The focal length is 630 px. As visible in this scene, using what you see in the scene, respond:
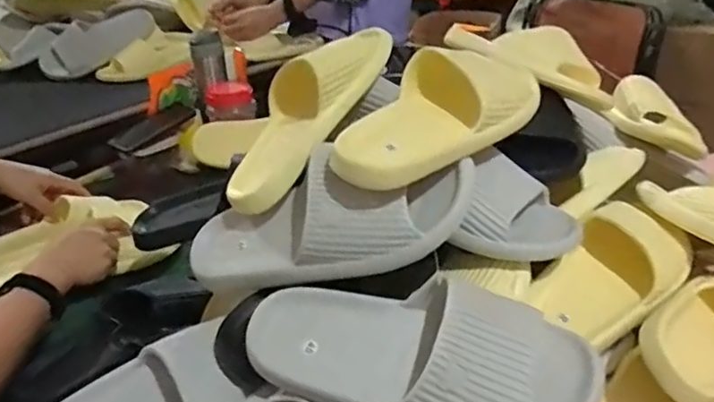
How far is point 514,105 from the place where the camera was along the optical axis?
1.872 feet

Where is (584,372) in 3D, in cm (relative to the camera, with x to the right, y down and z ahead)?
(17.5, 13.1, 50.0)

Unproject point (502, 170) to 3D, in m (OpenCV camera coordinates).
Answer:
(0.136, -0.030, 0.593)

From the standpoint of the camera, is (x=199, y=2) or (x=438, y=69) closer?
(x=438, y=69)

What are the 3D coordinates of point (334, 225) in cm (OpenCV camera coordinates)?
(-2.0, 2.0, 53.6)

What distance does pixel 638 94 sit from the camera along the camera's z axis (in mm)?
784

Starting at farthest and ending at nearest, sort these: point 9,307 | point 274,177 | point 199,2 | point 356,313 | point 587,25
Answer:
1. point 587,25
2. point 199,2
3. point 9,307
4. point 274,177
5. point 356,313

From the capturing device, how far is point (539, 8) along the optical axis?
183.1 centimetres

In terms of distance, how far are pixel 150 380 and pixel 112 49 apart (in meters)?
0.962

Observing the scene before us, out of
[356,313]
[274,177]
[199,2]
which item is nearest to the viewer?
[356,313]

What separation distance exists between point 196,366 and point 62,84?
2.949 ft

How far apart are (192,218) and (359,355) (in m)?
0.320

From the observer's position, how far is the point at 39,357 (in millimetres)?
699

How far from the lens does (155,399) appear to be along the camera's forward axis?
58.1 cm

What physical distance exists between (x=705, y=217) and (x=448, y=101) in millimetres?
271

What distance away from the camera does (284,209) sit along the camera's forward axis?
613 mm

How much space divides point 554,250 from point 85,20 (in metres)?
1.122

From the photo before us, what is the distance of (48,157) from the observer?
1.073 meters

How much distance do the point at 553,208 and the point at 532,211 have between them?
0.068 feet

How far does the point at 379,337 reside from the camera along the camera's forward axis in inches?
20.85

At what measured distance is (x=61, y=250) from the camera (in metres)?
0.750

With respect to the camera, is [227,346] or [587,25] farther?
[587,25]

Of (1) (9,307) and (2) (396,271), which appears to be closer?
(2) (396,271)
